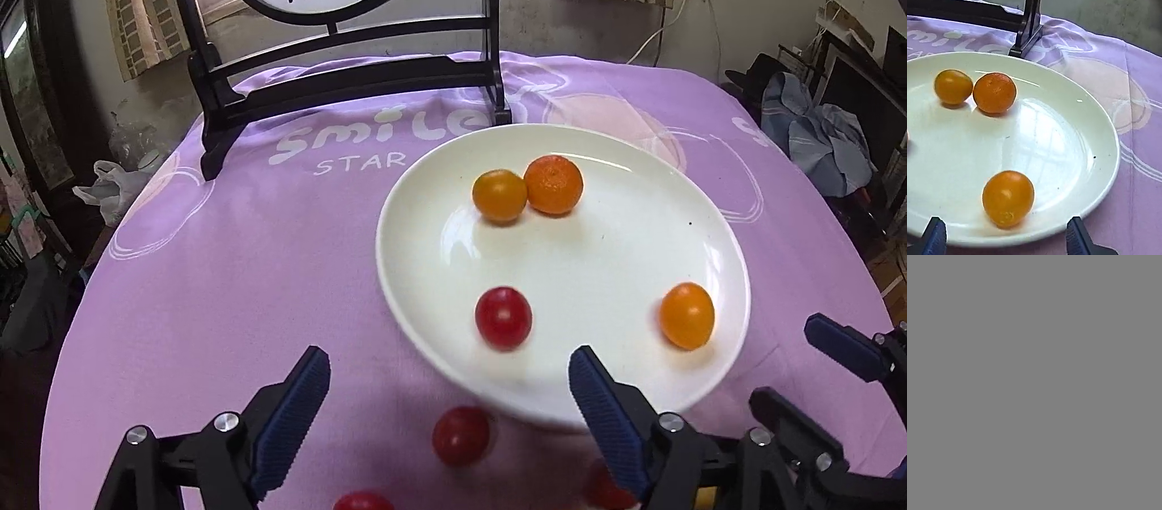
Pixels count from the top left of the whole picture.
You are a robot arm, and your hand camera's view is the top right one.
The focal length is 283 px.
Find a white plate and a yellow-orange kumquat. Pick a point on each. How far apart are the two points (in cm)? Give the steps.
White plate: pixel (1074, 111), depth ≈ 29.5 cm
Yellow-orange kumquat: pixel (953, 86), depth ≈ 28.0 cm
Gap across the image ≈ 12.9 cm
Depth gap = 29.5 - 28.0 = 1.5 cm
Distance = √(gap across the image² + depth gap²) = √(12.9² + 1.5²) = 13.0 cm
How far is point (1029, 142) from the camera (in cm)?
26.8
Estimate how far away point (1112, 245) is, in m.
0.201
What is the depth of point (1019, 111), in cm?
30.0
